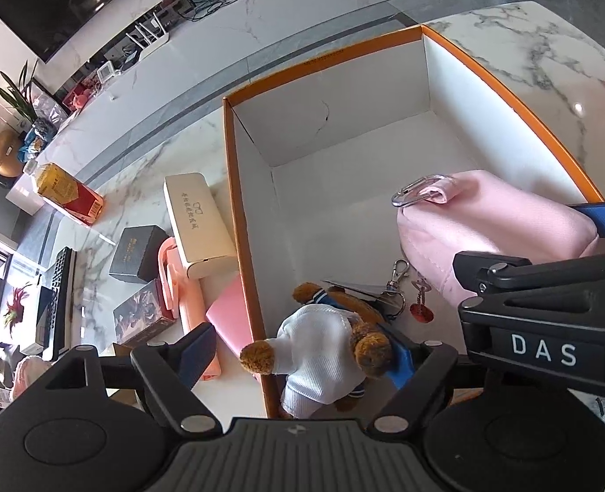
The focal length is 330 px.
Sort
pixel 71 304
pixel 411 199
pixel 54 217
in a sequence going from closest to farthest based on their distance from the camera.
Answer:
pixel 411 199, pixel 71 304, pixel 54 217

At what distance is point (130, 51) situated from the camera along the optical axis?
1436 millimetres

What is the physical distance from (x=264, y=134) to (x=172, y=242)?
0.17 metres

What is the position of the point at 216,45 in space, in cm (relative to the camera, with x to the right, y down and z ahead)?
(-42.5, -100.4, 138.1)

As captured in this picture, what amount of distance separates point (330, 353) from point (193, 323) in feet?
0.70

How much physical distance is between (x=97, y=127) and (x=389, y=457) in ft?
6.85

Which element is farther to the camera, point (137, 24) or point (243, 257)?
point (137, 24)

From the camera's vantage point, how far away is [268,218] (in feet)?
0.93

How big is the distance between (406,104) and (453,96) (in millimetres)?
67

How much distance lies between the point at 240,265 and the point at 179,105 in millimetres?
1632

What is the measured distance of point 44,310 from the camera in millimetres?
447

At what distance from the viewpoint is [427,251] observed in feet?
0.57

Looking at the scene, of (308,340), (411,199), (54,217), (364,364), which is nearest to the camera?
(364,364)

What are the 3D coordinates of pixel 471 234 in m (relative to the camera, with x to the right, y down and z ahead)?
(0.081, -0.005, 0.144)

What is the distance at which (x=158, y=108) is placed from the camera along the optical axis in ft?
5.24

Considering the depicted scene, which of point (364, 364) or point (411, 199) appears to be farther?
point (411, 199)

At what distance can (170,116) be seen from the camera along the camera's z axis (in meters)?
1.50

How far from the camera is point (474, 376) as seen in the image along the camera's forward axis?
0.08 meters

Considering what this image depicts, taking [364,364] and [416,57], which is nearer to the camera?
[364,364]

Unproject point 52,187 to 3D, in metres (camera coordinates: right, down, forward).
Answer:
(-0.440, -0.104, 0.449)

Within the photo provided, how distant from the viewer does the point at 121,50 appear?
1428 mm

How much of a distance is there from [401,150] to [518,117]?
0.15m

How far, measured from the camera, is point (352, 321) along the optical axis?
0.14 meters
